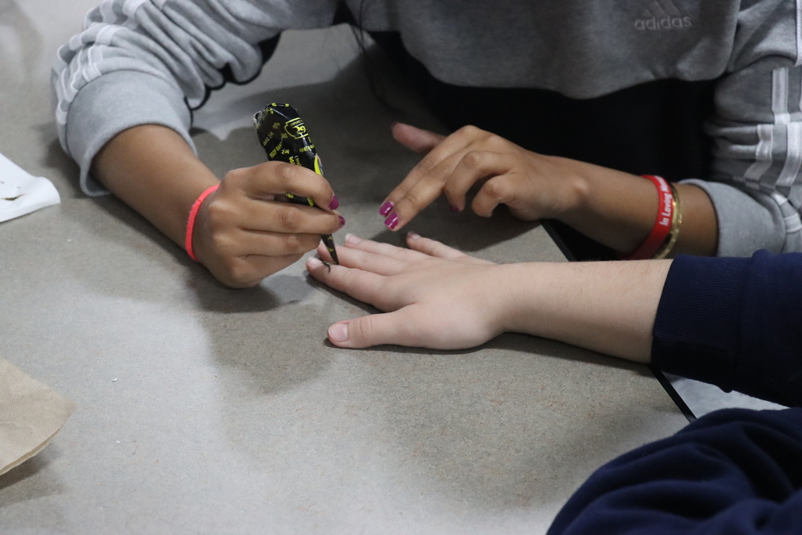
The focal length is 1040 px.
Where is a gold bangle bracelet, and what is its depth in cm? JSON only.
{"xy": [673, 226], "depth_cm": 92.9}
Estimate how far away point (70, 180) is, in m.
0.958
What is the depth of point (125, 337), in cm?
79.1
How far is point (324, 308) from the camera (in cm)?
82.8
